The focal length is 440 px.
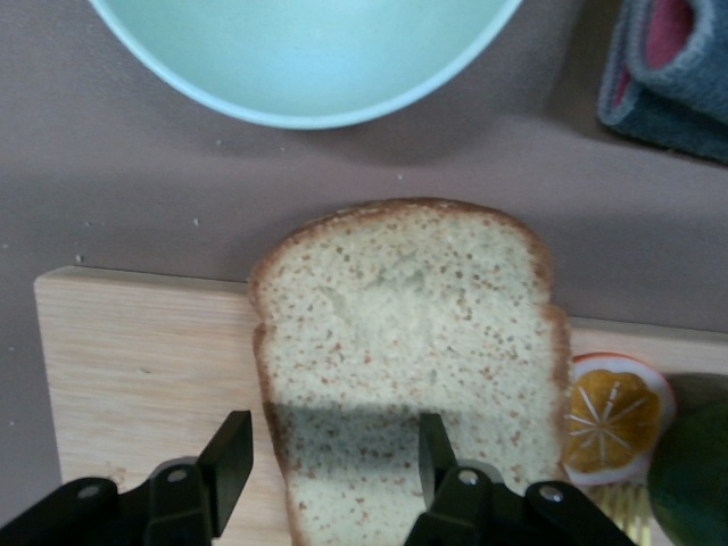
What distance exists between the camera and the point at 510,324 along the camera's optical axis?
142mm

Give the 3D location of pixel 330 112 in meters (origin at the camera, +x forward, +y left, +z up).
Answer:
(0.111, 0.009, 0.041)

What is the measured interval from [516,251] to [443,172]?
4.6cm

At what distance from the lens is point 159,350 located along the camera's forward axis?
0.18 metres

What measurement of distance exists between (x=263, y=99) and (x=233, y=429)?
3.98 inches

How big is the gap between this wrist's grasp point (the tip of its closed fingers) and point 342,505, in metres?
0.03

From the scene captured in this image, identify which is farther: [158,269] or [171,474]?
[158,269]

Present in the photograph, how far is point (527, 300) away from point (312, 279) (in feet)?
0.23

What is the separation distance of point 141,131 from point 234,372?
101 mm

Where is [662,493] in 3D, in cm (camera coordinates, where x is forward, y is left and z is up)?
(15.0, -10.2, -7.5)

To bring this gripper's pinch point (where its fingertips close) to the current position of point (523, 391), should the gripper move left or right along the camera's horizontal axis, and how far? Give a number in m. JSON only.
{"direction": "right", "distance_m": 0.064}

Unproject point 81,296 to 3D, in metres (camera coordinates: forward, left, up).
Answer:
(0.172, 0.112, -0.008)

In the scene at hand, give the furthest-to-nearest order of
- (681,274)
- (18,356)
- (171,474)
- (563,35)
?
(18,356)
(681,274)
(563,35)
(171,474)

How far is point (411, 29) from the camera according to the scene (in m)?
0.13

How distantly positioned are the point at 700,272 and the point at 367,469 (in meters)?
0.15

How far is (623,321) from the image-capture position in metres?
0.18

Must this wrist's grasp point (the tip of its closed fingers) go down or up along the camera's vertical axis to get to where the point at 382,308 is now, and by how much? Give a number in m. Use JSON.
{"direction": "up", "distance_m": 0.049}

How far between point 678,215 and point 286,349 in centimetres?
15.3

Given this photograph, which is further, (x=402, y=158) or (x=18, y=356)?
(x=18, y=356)

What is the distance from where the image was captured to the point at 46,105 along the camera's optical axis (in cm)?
16.7

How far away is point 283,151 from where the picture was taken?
0.546 ft

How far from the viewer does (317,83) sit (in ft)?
0.43

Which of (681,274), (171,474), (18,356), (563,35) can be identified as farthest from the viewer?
(18,356)

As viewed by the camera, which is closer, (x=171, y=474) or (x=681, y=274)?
(x=171, y=474)

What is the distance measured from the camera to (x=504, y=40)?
151mm

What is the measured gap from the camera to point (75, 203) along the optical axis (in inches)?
6.96

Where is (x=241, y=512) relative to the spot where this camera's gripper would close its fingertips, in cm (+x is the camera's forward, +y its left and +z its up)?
(3.3, 4.6, -4.8)
